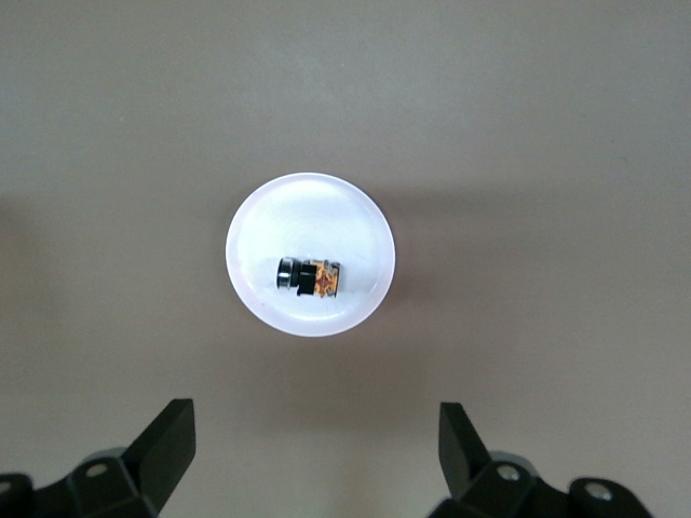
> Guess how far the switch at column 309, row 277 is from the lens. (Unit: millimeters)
Approximately 449 millimeters.
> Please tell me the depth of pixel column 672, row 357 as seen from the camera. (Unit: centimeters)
Approximately 48.7 centimeters.
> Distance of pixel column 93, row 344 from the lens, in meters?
Approximately 0.516 meters.
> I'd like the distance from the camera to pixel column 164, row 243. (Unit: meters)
Approximately 0.476 meters.
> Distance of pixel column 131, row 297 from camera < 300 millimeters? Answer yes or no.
No.
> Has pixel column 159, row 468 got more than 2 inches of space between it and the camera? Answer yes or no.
Yes.
